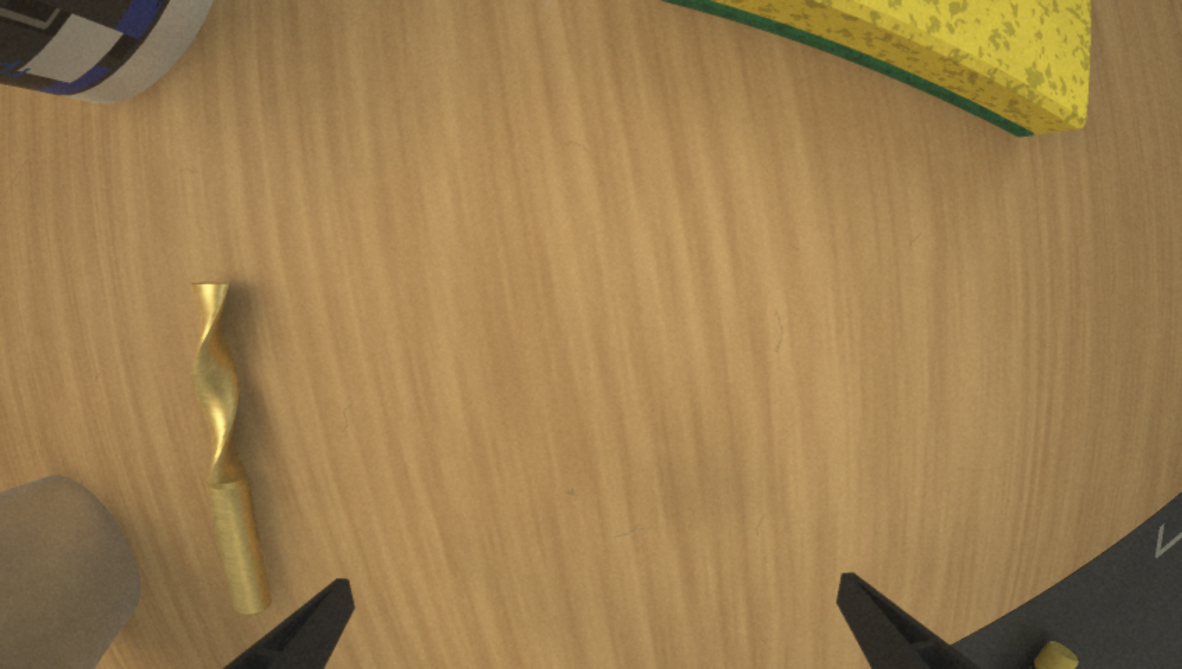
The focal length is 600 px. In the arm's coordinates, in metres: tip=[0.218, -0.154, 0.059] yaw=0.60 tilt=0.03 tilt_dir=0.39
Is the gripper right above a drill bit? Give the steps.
Drill bit: at (227, 459)
Going straight down, the gripper lands at: (590, 535)
Error right in the picture ≈ -0.081 m
Error up in the picture ≈ 0.019 m
Picture right, in the arm's axes = (cos(yaw), sin(yaw)) = (cos(0.60), sin(0.60)) = (0.825, 0.565)
Picture up, in the arm's axes = (-sin(yaw), cos(yaw)) = (-0.565, 0.825)
Move = error right * picture right + error up * picture up = -0.081 * (0.825, 0.565) + 0.019 * (-0.565, 0.825) = (-0.078, -0.030) m
New position = tip + move = (0.218, -0.154) + (-0.078, -0.030) = (0.140, -0.184) m
Length of the move = sqrt((-0.078)^2 + (-0.030)^2) = 0.084 m
Lined up (within 0.02 m)? 0.084 >= 0.02, so no
